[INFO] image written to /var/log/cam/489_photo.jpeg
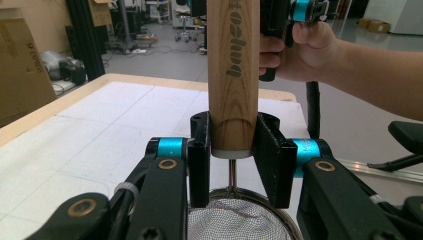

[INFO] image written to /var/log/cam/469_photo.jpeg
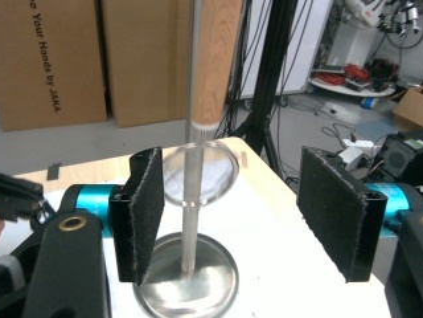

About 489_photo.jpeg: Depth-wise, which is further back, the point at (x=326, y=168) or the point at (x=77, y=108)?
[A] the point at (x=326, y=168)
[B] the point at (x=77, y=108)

[B]

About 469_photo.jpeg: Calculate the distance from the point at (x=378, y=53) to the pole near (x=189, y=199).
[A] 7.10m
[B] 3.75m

[B]

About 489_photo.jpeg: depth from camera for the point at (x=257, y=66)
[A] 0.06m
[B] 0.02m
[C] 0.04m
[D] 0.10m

[D]

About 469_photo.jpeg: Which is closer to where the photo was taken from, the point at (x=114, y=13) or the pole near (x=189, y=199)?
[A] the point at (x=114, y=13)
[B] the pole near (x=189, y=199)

[B]

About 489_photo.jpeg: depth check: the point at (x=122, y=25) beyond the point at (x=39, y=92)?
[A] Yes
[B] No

[A]

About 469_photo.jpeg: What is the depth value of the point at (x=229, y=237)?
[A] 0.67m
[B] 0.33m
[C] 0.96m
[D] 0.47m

[D]

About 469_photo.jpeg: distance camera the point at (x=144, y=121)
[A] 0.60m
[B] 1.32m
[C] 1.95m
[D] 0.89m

[C]

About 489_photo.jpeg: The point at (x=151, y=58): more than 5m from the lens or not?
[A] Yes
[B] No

[B]

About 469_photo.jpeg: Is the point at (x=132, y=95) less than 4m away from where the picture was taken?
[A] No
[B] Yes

[B]

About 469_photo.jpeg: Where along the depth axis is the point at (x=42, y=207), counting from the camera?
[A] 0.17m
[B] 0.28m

[B]

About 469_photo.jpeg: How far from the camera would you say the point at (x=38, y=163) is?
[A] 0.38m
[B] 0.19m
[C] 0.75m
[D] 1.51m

[D]

